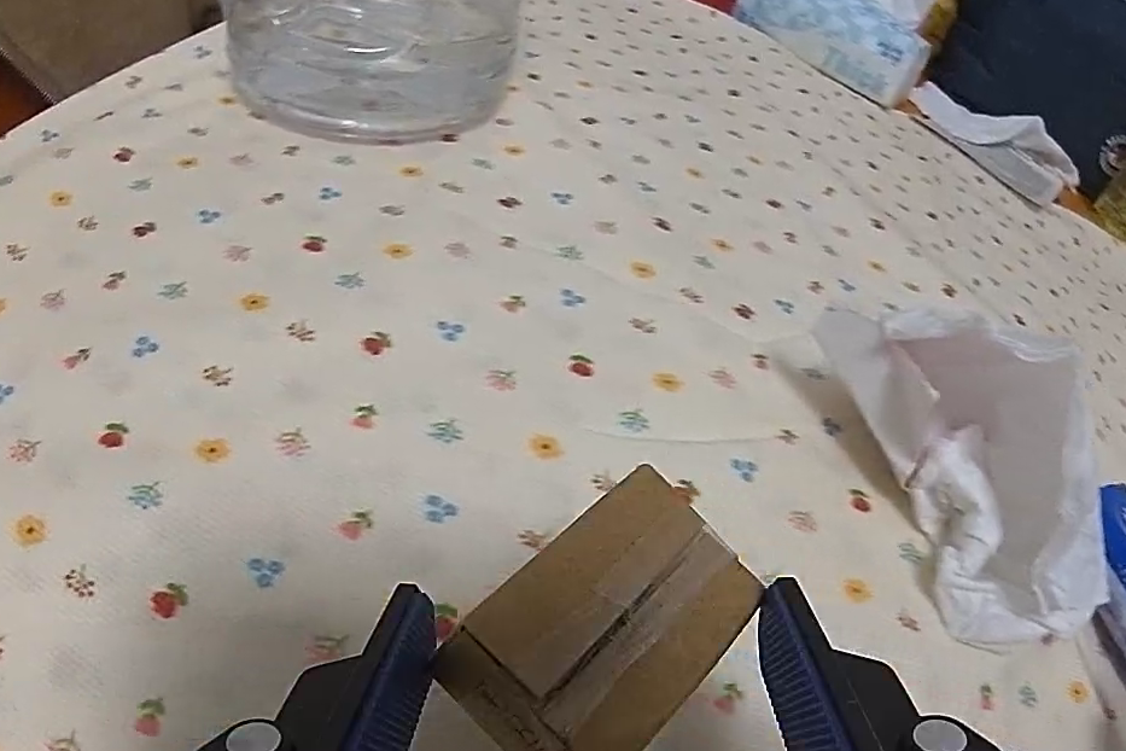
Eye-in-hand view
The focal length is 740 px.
which one is more distant the floral tablecloth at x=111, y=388 or the small cardboard box
Answer in JSON. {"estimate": "floral tablecloth"}
How wide is the small cardboard box, for grasping purposes? In cm, please. Answer in JSON. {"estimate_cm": 3.2}
